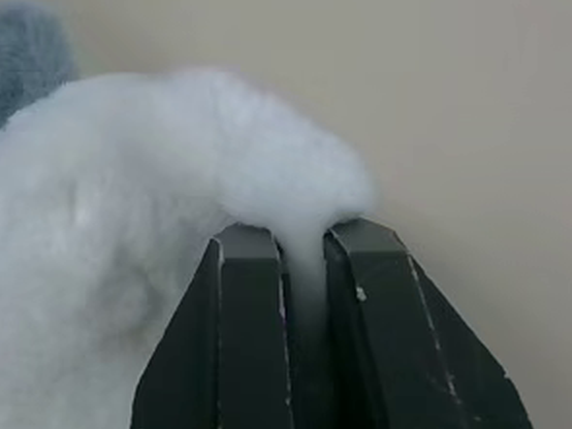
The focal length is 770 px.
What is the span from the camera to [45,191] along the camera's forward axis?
94 mm

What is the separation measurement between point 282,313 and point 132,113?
0.043 meters

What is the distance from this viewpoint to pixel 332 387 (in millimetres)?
82

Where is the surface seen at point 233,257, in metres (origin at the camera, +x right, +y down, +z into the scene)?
(-0.006, 0.005, 0.084)

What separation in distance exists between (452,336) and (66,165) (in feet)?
0.172

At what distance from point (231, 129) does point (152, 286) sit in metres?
0.023

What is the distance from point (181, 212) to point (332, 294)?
24 millimetres

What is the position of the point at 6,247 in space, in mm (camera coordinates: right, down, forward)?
(-34, 4, 90)

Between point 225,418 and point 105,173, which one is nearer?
point 225,418

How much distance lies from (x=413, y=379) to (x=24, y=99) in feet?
0.226

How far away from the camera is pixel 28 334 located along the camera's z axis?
88 mm

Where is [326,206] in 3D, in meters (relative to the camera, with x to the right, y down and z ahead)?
(0.005, -0.001, 0.094)

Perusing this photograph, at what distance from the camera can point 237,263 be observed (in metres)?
0.083

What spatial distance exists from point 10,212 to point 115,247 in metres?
0.014

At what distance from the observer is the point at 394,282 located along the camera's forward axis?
0.078 metres

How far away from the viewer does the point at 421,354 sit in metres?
0.070

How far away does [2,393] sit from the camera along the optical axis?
88 millimetres

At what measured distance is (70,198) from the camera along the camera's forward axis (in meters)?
0.094

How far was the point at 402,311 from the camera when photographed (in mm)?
74
